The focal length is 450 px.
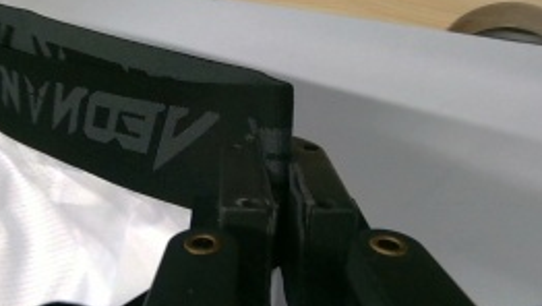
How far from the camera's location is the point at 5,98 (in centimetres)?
17.6

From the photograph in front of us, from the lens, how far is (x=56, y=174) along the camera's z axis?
0.752 ft

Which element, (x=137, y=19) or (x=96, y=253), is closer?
(x=96, y=253)

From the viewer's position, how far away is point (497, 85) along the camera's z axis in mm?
182

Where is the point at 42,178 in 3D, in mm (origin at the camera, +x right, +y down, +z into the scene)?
(-123, 14, 231)

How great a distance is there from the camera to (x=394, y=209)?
0.573 ft

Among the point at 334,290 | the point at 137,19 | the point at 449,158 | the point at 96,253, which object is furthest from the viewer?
the point at 137,19

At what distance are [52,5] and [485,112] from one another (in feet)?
1.009

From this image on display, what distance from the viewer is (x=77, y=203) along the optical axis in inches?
8.60

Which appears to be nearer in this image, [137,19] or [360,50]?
[360,50]

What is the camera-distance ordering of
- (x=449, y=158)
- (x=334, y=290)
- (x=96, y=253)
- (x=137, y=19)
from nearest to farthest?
(x=334, y=290), (x=449, y=158), (x=96, y=253), (x=137, y=19)

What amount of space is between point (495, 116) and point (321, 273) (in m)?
0.129

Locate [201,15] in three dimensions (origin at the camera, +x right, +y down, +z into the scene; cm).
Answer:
(-4.1, -8.2, 26.1)

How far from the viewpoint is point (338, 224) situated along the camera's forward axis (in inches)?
3.00

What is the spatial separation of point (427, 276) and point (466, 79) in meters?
0.142

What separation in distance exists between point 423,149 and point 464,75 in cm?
3.6

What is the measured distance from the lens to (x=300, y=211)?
80mm

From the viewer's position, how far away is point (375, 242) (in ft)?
0.239

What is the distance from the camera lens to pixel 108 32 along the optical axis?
287 mm

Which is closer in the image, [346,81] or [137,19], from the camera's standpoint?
[346,81]

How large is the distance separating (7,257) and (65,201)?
0.140 feet

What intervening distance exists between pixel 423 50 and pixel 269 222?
15.0 cm

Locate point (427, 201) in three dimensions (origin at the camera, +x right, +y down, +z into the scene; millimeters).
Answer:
(57, 18, 172)
